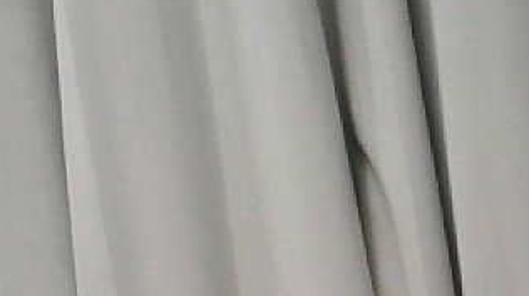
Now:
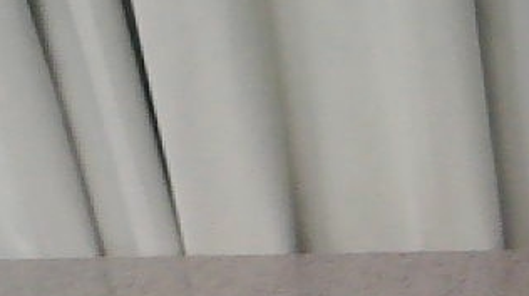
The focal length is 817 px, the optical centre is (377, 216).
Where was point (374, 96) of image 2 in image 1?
out of view
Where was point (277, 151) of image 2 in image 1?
out of view
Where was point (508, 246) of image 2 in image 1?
out of view
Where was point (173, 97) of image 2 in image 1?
out of view
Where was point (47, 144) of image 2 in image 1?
out of view
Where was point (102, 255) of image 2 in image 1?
out of view
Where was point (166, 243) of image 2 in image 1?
out of view
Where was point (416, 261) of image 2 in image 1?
out of view
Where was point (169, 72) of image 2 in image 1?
out of view
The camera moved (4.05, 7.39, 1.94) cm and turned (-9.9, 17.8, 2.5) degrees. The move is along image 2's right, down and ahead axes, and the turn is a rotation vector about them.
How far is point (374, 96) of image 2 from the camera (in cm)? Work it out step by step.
Same point in image 1: out of view, so can't triangulate
Estimated depth ≈ 62.3 cm
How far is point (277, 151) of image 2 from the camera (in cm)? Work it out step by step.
Same point in image 1: out of view, so can't triangulate
Estimated depth ≈ 64.4 cm
